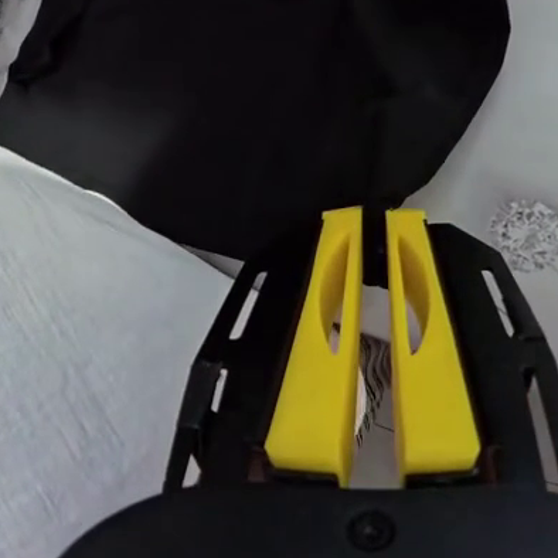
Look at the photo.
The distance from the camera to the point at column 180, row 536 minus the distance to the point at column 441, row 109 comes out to -0.106 meters.
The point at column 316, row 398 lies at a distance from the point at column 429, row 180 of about 0.133 meters.
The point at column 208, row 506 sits 0.054 meters from the camera.
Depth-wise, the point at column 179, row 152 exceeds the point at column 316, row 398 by 0.181 meters.
